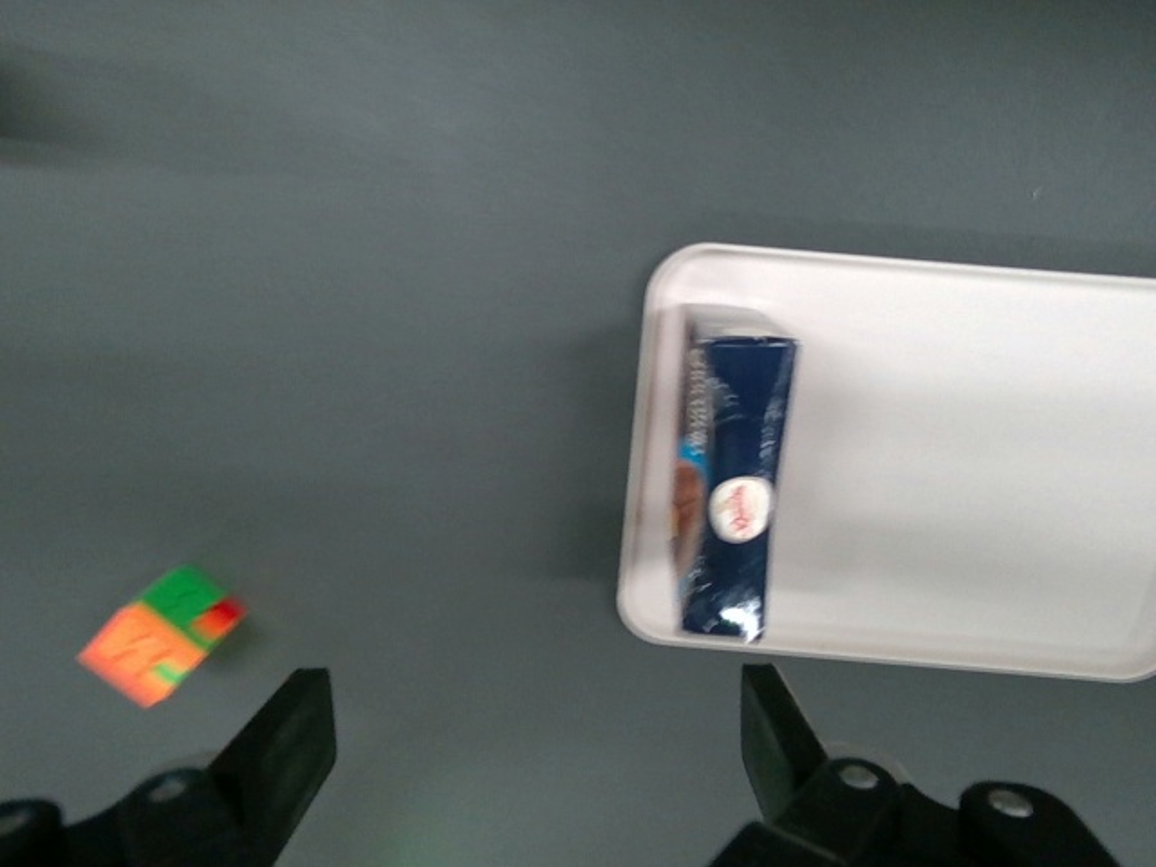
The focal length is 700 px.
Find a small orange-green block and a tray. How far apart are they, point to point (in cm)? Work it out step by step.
Small orange-green block: pixel (161, 638), depth: about 42.6 cm
Tray: pixel (940, 454), depth: about 41.4 cm
Difference across the image: about 48.3 cm
Depth difference = 42.6 - 41.4 = 1.2 cm
Total distance = sqrt(difference across the image^2 + depth difference^2) = sqrt(48.3^2 + 1.2^2) = 48.3 cm
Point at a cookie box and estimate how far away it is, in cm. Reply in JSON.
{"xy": [737, 488], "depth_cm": 33.0}
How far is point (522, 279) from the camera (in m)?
0.39
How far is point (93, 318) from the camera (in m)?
0.41
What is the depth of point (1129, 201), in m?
0.36
